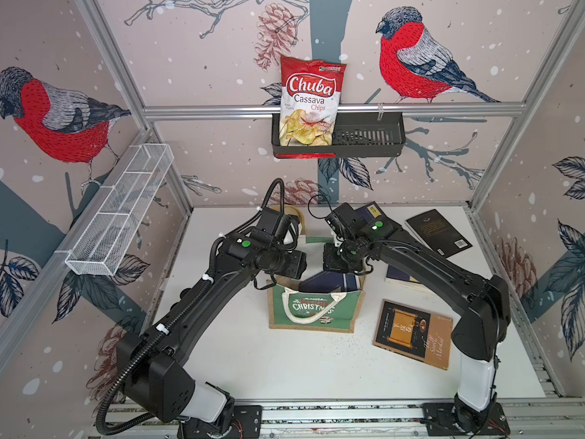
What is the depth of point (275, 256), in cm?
63.8
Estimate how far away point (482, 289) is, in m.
0.500
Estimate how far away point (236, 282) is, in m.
0.509
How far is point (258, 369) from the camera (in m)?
0.860
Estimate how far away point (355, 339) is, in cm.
88.4
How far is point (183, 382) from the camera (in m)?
0.433
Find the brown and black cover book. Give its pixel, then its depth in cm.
(411, 332), 87.9 cm
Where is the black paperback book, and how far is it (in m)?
(431, 223), 1.150 m
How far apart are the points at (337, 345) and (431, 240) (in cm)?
52.1
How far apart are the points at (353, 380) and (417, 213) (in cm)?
67.5
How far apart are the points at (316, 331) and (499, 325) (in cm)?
51.6
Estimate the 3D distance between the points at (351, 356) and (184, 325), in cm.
55.2
